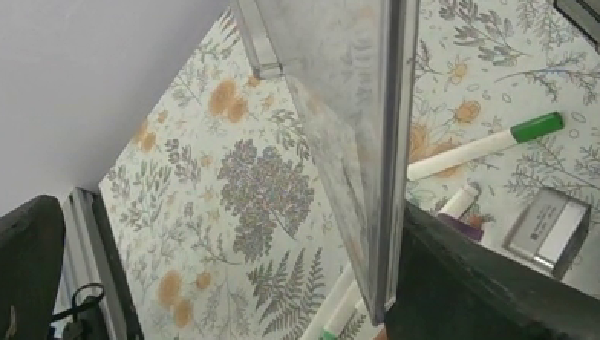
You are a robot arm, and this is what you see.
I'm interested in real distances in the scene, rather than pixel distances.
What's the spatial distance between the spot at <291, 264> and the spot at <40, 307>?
My estimate is 461 millimetres.
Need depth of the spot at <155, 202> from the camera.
Its depth is about 769 millimetres.
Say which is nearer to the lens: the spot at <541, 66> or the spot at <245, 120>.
The spot at <541, 66>, by the look of it.
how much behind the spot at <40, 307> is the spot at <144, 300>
It's 591 millimetres deeper.
